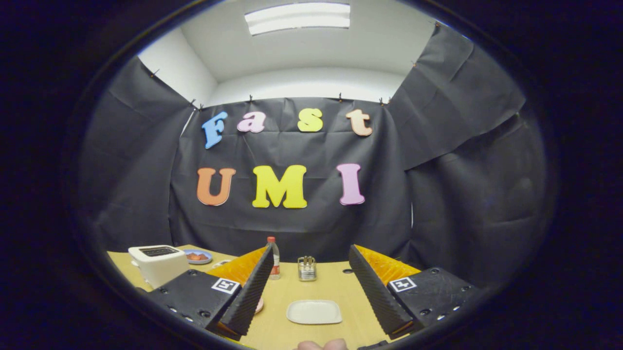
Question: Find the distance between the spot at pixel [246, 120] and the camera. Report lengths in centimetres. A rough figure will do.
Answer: 111 cm

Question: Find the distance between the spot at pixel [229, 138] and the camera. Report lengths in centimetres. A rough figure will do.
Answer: 106 cm

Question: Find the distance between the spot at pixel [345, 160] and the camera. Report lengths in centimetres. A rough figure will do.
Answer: 108 cm

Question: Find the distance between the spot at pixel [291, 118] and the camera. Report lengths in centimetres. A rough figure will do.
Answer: 115 cm

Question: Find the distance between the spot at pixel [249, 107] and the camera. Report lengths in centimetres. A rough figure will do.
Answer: 115 cm

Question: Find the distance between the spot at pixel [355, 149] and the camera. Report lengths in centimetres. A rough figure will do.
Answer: 110 cm

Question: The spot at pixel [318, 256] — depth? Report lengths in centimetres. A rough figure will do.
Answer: 88 cm

